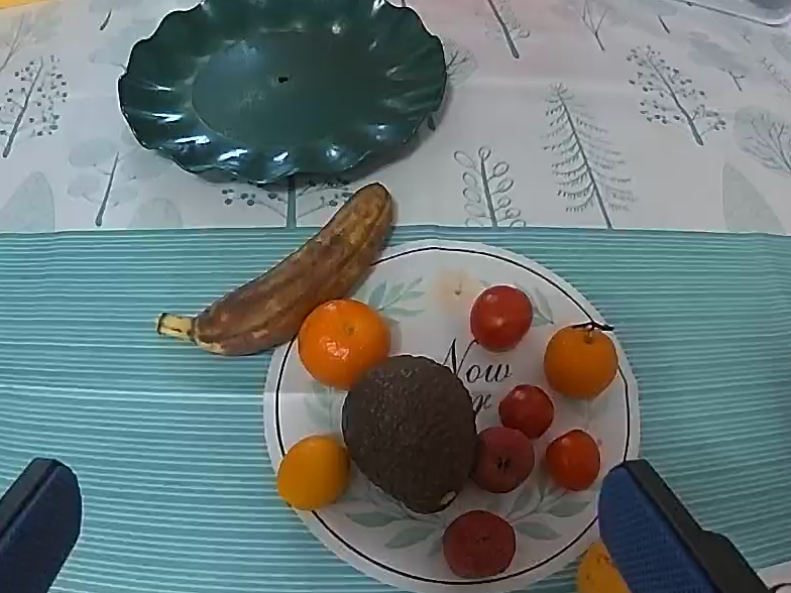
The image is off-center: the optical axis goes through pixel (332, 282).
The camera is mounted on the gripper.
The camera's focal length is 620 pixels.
Identify the brown banana and give its position relative to the camera as x, y, z in millimetres, using the axes x right, y down, z forward.
(-36, 12, 315)
What are the coordinates, in millimetres, of the dark avocado in a camera-centered frame with axes x right, y down, z forward?
(31, 53, 259)
